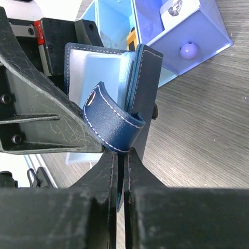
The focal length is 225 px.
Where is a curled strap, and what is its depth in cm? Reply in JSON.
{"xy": [110, 122], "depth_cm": 11.7}
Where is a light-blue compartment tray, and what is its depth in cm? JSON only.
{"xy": [201, 36], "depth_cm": 23.3}
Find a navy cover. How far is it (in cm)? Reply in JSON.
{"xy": [149, 83], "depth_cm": 13.3}
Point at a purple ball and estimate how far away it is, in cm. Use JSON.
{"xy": [188, 50], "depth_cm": 24.1}
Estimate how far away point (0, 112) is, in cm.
15.3
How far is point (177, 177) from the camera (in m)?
0.270
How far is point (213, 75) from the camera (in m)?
0.258
